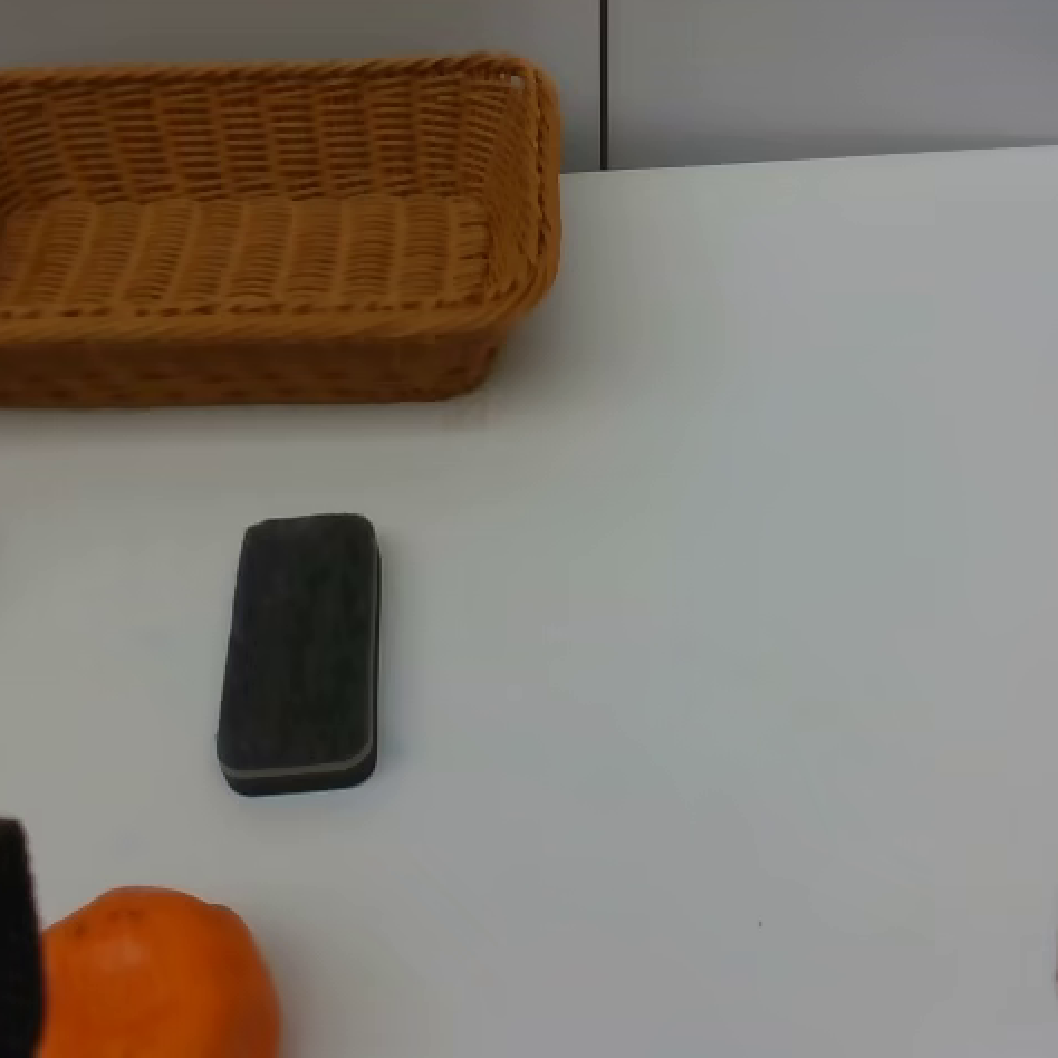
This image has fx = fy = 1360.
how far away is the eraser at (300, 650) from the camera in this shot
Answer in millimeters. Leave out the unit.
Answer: 450
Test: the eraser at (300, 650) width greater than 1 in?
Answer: yes
